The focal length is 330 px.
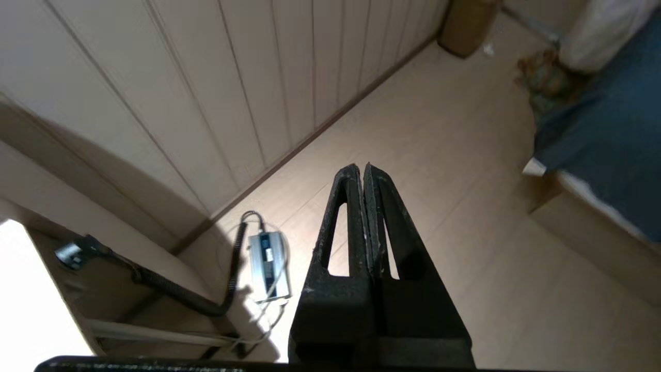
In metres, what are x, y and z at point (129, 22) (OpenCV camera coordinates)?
(-0.265, -0.213, 0.441)

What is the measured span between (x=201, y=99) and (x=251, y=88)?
0.376 ft

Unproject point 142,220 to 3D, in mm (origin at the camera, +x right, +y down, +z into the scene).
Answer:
(-384, 74, 683)

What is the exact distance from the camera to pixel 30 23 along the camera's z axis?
0.368 metres

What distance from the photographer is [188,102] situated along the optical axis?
1.904 feet

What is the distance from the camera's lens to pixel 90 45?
0.423 m

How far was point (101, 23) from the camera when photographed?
0.418 metres

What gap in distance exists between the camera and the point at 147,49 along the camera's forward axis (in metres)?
0.478

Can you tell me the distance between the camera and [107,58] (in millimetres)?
446

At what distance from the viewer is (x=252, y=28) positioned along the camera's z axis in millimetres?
585

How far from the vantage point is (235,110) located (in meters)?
0.686

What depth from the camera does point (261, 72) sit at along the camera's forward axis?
0.673 metres

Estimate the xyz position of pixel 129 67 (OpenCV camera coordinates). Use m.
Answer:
(-0.286, -0.165, 0.474)
